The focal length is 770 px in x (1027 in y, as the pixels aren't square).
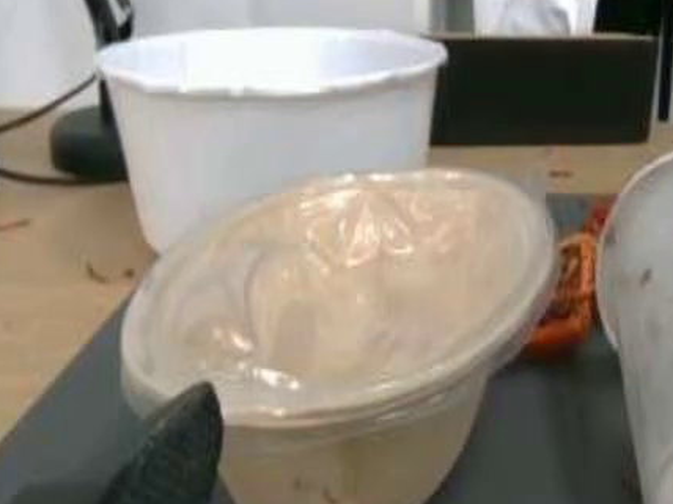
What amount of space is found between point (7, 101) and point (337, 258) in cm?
65.8

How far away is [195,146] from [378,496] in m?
0.24

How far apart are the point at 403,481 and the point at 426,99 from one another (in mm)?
273

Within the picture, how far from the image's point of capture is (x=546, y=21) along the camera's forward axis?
739mm

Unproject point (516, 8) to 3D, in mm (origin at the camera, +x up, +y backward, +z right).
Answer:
(179, -743, 177)

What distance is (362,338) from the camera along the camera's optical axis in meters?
0.32

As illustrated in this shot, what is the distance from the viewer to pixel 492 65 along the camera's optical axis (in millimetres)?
704

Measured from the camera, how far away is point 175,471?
4.09 inches

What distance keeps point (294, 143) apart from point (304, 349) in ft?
0.50

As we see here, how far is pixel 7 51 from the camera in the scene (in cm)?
88.8

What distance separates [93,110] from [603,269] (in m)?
0.54

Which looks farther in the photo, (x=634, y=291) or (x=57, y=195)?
(x=57, y=195)

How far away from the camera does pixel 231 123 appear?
42.9 cm

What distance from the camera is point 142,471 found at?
9.6cm

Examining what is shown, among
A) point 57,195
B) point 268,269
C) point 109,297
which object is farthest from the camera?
point 57,195

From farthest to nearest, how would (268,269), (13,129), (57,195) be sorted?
(13,129)
(57,195)
(268,269)

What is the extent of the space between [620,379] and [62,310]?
1.015 ft

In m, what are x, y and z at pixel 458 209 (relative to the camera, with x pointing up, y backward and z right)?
(0.015, -0.359, 0.058)

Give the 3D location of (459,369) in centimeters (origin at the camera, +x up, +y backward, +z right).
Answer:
(-2.6, -22.2, 3.6)

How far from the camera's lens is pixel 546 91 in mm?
707

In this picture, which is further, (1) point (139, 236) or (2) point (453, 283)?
(1) point (139, 236)

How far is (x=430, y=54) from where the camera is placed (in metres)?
0.54

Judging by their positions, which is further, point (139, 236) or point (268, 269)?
point (139, 236)
